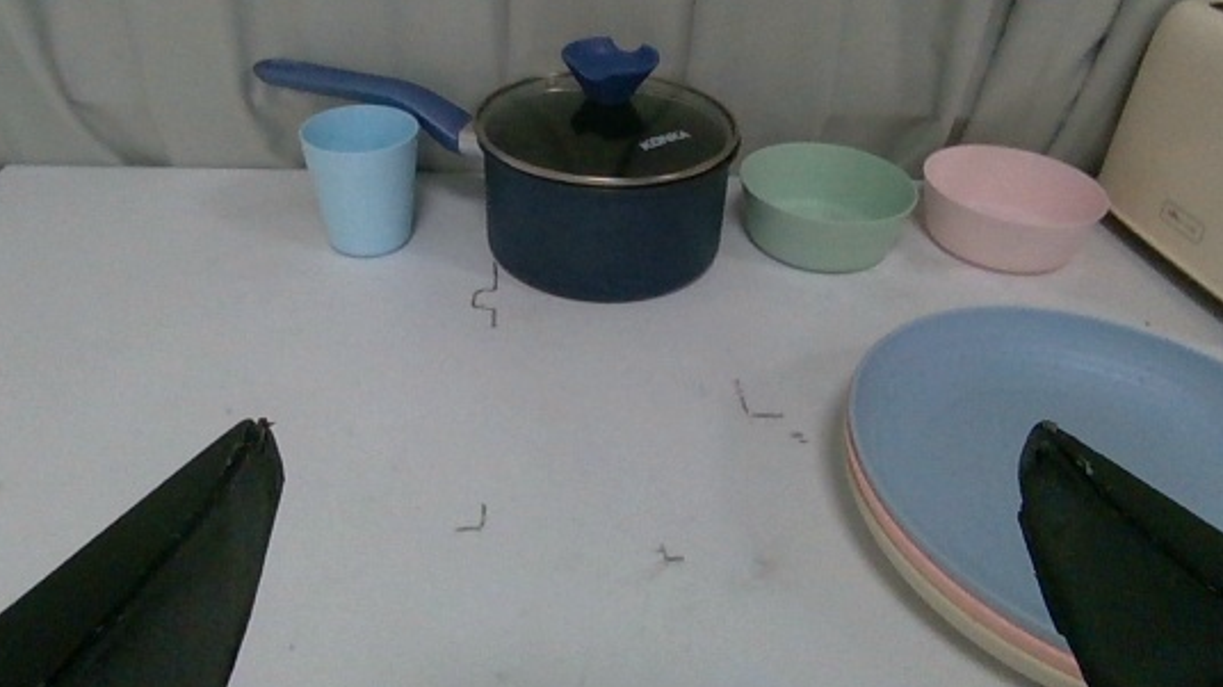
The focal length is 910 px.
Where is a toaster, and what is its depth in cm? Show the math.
Position in the image: (1189, 176)
Edges: (1188, 1), (1188, 275)
Span in pixels = 275 - 1 = 274 px
Real span: about 18.2 cm
Distance from the camera = focal length * real span / span in pixels = 910 * 18.2 / 274 = 60.4 cm
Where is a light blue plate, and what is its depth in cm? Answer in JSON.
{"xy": [950, 393], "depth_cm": 47.7}
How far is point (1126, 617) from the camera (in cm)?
8.4
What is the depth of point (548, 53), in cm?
63.4
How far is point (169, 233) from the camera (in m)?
0.64
